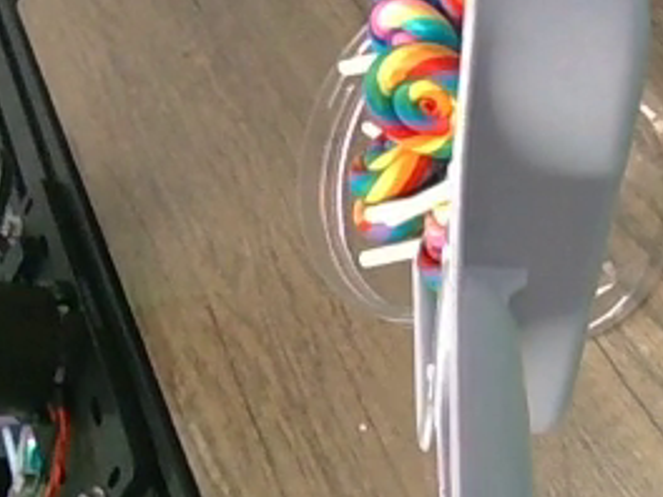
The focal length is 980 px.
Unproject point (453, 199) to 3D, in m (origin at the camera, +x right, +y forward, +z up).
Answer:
(0.015, 0.122, 0.006)

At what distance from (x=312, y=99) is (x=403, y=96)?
20.3 cm

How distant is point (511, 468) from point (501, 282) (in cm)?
3.5

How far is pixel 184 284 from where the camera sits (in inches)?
17.04

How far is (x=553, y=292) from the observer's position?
0.436 ft

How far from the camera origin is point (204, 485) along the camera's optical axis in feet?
1.308

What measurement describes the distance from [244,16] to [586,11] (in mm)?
329

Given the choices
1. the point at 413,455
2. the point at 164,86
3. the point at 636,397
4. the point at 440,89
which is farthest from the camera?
the point at 164,86

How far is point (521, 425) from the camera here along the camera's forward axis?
0.331 feet

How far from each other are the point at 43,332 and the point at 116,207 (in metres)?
0.068

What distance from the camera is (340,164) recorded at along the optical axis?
361 mm

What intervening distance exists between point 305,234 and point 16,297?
0.166m

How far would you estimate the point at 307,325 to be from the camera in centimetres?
36.2

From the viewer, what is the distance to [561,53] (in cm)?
11.7

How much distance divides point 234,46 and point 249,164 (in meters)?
0.058

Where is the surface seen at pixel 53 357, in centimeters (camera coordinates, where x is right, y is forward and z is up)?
(-12.4, 46.9, -4.9)

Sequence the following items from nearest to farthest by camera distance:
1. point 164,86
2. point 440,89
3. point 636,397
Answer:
point 440,89 → point 636,397 → point 164,86

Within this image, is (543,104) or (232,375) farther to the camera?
(232,375)

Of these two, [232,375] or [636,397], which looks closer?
[636,397]

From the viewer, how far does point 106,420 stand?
44.4 centimetres

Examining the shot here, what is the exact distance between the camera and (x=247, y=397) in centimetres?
38.5

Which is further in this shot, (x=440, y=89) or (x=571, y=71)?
(x=440, y=89)

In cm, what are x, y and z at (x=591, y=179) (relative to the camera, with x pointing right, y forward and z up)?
(3.4, 12.4, 0.9)
